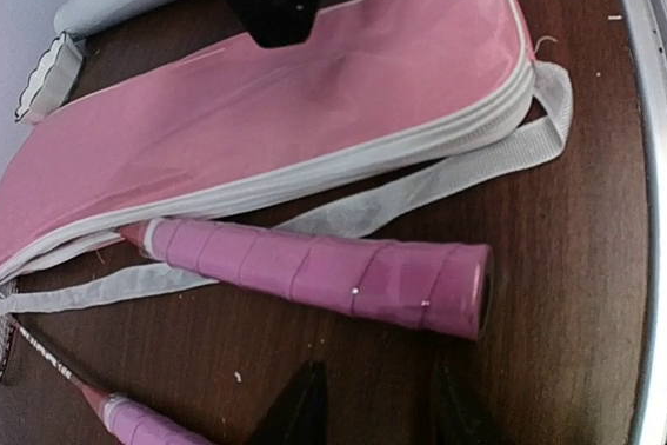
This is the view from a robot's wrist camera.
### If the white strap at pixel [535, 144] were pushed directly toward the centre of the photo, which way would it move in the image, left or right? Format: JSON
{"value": "left"}

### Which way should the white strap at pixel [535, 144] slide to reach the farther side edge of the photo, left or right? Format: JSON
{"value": "left"}

